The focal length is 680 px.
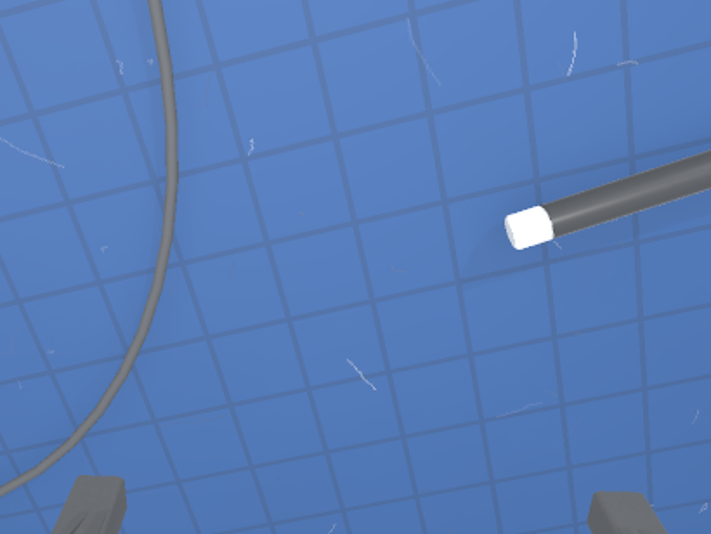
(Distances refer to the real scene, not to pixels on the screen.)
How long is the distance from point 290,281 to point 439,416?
84 millimetres

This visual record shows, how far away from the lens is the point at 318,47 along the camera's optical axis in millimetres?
211

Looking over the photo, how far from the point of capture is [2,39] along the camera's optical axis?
0.199m

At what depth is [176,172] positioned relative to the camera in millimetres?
219

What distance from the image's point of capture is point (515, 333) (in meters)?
0.261

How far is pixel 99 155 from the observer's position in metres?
0.217

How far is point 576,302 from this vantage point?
0.258 m

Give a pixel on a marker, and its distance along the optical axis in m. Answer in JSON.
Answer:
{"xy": [673, 181], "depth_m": 0.229}

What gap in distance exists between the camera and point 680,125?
0.767 ft

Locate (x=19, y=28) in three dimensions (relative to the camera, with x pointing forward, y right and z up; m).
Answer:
(0.199, -0.104, 0.074)

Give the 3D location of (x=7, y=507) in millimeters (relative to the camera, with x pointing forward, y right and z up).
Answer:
(274, -147, -102)

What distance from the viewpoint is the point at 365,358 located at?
26.0 centimetres
